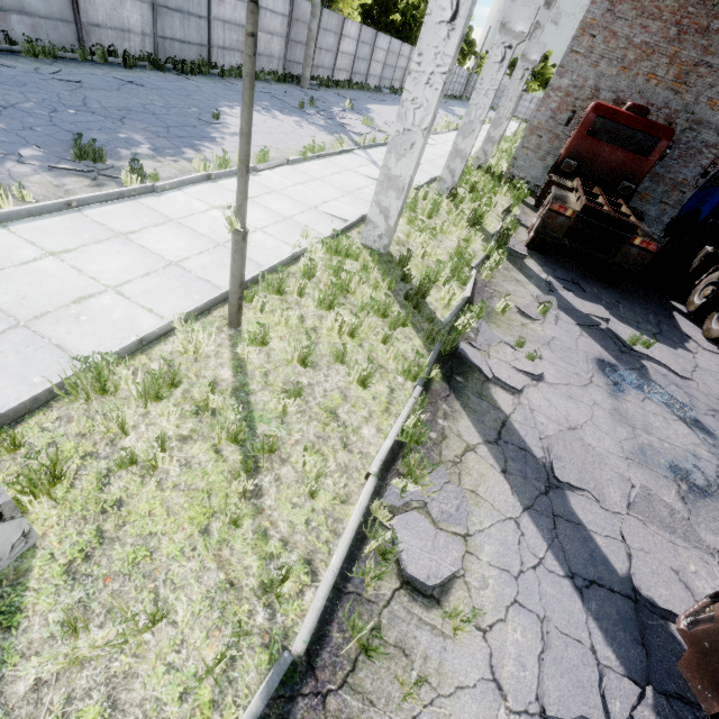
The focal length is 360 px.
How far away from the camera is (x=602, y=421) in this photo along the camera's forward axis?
5348 millimetres

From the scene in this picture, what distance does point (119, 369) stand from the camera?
11.2 feet

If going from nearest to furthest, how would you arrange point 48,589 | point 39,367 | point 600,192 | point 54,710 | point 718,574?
1. point 54,710
2. point 48,589
3. point 39,367
4. point 718,574
5. point 600,192

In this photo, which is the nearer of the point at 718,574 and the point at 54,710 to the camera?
the point at 54,710

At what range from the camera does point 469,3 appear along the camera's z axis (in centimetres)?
506

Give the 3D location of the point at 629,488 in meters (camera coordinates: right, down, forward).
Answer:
(3.38, 1.61, 4.49)

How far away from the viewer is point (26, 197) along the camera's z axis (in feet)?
17.7

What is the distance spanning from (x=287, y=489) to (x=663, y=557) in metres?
4.04

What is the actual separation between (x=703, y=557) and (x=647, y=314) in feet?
23.6

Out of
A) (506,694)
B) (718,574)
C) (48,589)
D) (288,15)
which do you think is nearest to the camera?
(48,589)

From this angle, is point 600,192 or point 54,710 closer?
point 54,710

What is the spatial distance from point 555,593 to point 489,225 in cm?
1005

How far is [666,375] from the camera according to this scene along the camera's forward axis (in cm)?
701

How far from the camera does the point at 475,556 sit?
10.8ft

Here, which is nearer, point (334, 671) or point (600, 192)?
point (334, 671)

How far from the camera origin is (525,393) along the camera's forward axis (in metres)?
5.33

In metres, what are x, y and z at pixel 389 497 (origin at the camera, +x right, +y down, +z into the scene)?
(0.29, 1.34, 3.49)

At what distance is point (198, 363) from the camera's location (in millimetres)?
4062

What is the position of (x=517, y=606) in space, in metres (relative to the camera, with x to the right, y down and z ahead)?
(1.36, 2.12, 3.09)

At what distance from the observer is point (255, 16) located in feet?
8.93

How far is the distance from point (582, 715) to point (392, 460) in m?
2.32

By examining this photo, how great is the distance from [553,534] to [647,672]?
1142 mm

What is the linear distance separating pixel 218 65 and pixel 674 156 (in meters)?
20.8
